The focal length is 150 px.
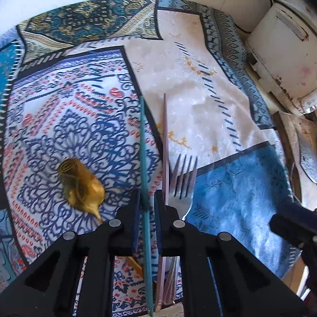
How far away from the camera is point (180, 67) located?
179mm

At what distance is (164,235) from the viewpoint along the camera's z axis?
0.071 metres

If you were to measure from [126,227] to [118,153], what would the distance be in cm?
7.1

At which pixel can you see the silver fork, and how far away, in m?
[183,178], 0.140 m

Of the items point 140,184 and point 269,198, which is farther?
point 269,198

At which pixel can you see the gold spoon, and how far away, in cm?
(81, 183), 10.5 cm

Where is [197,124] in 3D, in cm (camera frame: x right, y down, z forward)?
(4.4, -3.7, 16.1)

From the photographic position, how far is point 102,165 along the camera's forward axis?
124mm

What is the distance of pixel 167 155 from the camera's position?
0.453 ft

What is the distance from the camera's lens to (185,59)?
0.577 feet

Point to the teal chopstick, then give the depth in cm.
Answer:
[144, 151], 13.3 cm

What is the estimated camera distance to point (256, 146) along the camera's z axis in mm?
176

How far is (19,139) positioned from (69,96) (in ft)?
0.243

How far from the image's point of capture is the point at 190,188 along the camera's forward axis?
140 mm

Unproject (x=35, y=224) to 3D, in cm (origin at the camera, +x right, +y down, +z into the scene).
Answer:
(-11.2, 6.2, 9.4)

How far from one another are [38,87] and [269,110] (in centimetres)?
38.0

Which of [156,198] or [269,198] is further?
[269,198]

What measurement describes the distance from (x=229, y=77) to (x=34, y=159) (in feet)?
0.997

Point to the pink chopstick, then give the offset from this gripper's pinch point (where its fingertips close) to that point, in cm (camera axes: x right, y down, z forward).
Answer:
(165, 137), offset (1.6, -5.4, 1.2)

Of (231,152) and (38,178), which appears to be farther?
(231,152)

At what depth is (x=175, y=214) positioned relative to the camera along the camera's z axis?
8.9 cm
